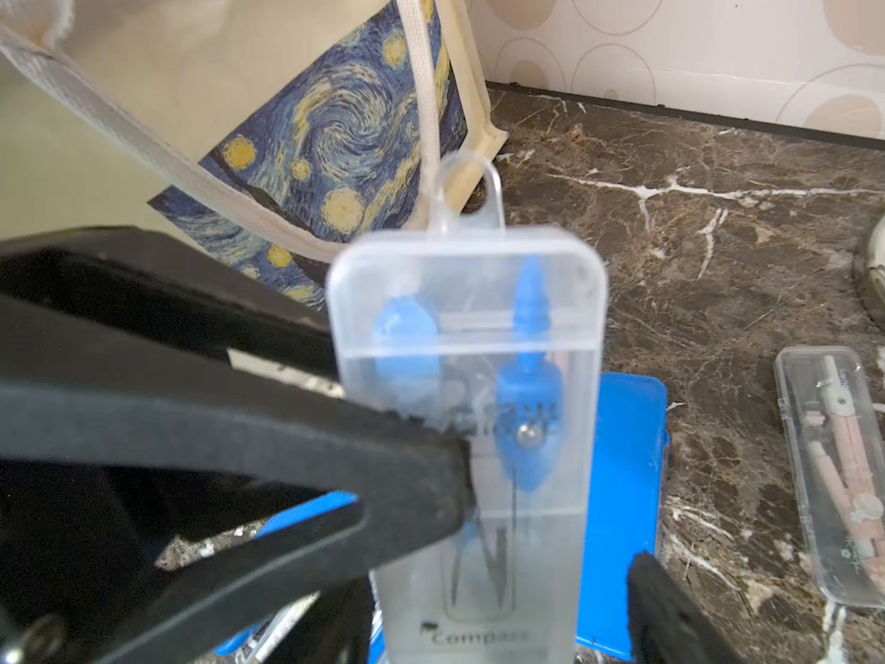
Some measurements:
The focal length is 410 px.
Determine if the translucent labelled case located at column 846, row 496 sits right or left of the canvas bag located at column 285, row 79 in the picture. right
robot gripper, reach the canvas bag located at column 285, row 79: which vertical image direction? up
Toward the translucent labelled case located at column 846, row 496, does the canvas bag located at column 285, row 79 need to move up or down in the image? down
